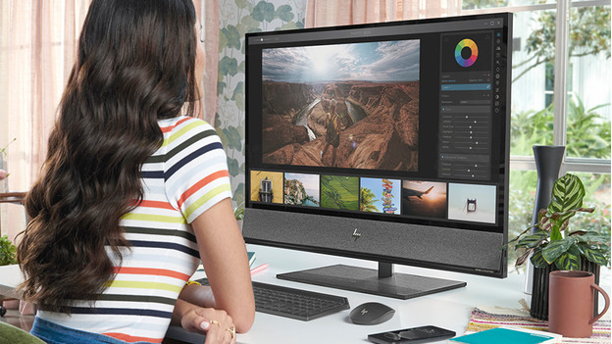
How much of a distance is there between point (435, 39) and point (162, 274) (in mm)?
738

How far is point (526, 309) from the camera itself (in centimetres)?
124

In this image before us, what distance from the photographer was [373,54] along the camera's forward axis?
4.59 feet

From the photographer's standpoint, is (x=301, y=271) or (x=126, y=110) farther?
(x=301, y=271)

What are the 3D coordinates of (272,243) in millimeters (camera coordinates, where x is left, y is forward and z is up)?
(84, 1586, -178)

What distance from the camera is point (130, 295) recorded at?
0.94 metres

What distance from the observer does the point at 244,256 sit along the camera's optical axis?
0.97m

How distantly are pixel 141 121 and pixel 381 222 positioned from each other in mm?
649

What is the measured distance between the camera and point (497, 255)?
1.26 meters

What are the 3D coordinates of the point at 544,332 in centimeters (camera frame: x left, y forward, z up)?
(-37, 100, -25)

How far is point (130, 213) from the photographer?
943 millimetres

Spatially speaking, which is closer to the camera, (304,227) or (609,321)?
(609,321)

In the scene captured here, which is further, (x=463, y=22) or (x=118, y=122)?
(x=463, y=22)

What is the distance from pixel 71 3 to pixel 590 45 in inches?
116

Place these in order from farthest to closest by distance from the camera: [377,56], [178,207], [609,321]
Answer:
[377,56]
[609,321]
[178,207]

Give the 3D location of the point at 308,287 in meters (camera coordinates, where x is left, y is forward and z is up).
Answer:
(-0.01, 1.44, -0.26)

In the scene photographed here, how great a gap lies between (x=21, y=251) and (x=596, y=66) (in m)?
2.78

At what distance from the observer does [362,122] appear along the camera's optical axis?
4.65ft

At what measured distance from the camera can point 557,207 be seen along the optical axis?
119cm

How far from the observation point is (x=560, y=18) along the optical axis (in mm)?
2979

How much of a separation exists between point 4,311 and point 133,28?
264cm

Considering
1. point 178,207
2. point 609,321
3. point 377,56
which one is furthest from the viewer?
point 377,56

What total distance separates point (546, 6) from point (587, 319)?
2324 millimetres
